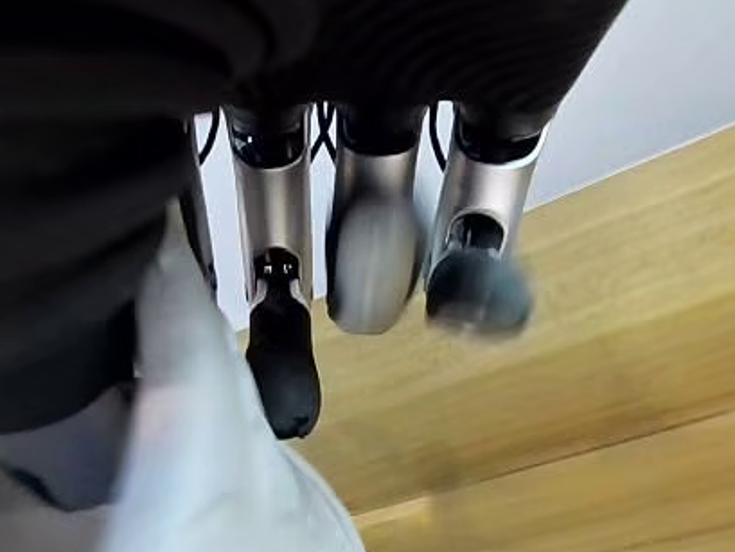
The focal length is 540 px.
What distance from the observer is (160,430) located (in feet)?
0.184

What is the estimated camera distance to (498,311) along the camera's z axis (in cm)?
10.8

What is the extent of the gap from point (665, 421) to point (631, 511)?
0.033 metres

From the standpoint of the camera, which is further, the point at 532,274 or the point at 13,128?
the point at 532,274

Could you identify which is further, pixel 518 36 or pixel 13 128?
pixel 518 36

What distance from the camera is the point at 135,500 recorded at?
54mm

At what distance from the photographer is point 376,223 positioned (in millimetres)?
106

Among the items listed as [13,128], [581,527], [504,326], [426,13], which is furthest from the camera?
[581,527]

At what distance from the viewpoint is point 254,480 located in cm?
6.4

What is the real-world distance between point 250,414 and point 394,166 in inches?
2.07

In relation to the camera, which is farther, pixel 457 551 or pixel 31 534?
pixel 457 551

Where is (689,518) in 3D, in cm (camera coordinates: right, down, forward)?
(7.3, 5.5, 12.7)

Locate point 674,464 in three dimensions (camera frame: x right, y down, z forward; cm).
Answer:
(7.6, 4.7, 14.0)

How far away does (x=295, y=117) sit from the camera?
0.325 feet

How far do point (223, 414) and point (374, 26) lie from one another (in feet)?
0.155

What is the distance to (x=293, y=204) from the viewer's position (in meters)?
0.112

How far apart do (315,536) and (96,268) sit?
51 mm

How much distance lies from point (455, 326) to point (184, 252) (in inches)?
2.47

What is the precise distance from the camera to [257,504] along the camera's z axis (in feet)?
0.210

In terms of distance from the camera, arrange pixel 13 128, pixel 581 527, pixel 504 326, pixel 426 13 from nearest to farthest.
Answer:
pixel 13 128
pixel 426 13
pixel 504 326
pixel 581 527

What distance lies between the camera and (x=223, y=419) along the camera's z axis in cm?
6.0

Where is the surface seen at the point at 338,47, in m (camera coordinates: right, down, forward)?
(-0.004, -0.027, 0.067)
